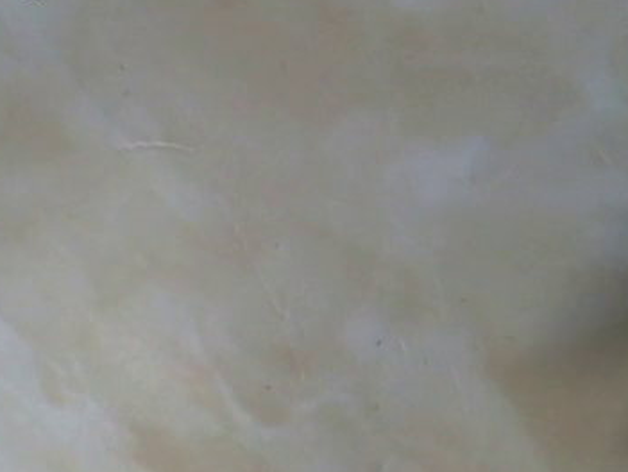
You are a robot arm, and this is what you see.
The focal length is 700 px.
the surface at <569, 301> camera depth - 0.10m
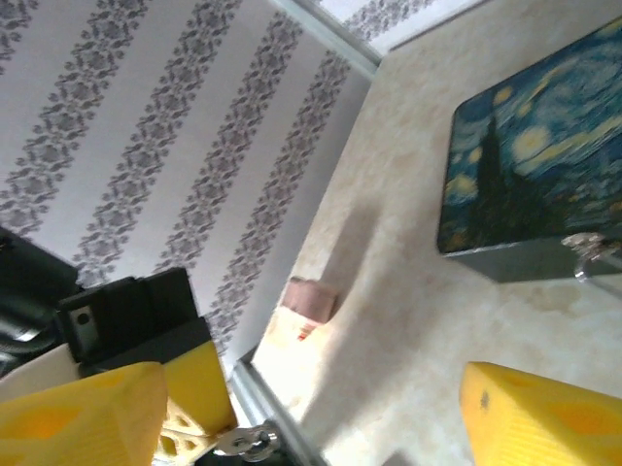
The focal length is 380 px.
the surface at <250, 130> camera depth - 0.78m
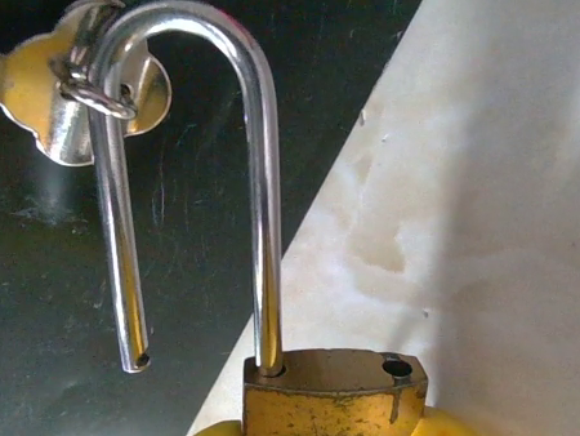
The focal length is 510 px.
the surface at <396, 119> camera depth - 0.10m
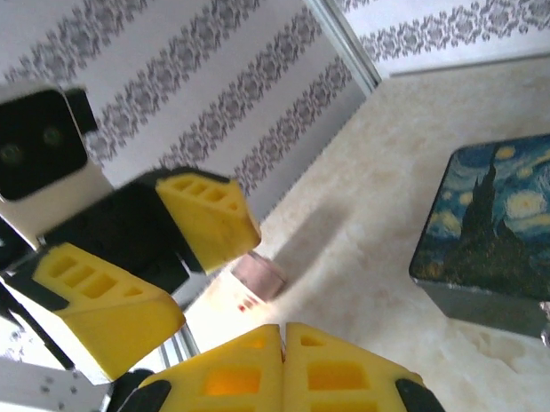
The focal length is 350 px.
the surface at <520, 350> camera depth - 0.31m
